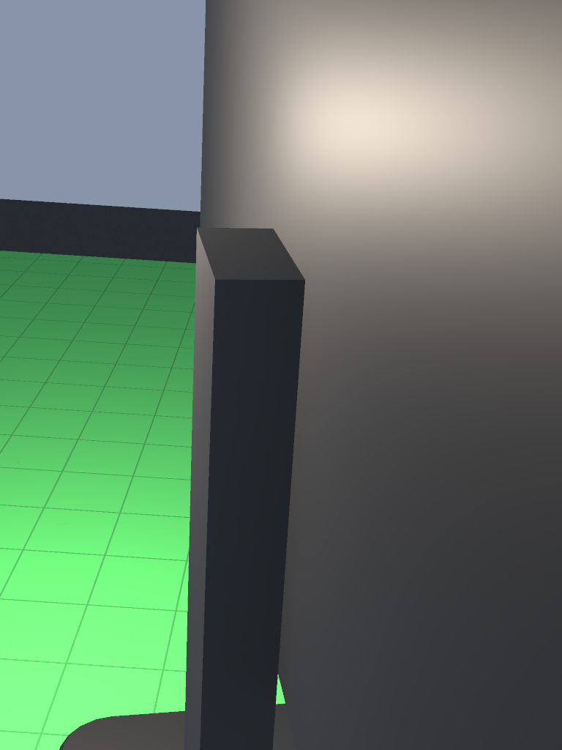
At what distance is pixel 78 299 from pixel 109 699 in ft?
2.13

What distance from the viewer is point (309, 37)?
26.9 cm

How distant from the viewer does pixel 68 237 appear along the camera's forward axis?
170.06 inches

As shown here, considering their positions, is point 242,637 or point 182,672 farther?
point 182,672

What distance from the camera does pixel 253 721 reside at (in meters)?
0.33

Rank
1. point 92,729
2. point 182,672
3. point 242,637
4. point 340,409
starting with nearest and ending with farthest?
point 340,409
point 242,637
point 92,729
point 182,672

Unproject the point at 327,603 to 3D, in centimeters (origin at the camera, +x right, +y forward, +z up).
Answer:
(1.2, 25.6, -6.0)

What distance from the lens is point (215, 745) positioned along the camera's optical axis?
0.33 metres

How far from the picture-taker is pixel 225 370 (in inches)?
10.95

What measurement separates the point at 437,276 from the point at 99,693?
1.359ft

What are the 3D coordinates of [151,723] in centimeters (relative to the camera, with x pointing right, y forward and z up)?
(-6.4, 48.6, -17.2)

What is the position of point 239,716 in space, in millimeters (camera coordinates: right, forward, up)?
(-14, 328, -114)

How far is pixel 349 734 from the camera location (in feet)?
0.77

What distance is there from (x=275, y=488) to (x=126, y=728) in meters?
0.24

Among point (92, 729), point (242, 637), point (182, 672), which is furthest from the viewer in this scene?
point (182, 672)

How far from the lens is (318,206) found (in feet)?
0.85

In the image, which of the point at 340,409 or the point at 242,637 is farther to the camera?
the point at 242,637

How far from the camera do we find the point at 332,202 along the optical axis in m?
0.24

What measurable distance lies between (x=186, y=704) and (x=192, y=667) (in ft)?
0.14

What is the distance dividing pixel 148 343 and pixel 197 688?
671mm

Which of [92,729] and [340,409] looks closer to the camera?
[340,409]

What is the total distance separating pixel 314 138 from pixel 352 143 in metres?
0.04

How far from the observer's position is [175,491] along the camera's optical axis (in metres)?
0.72
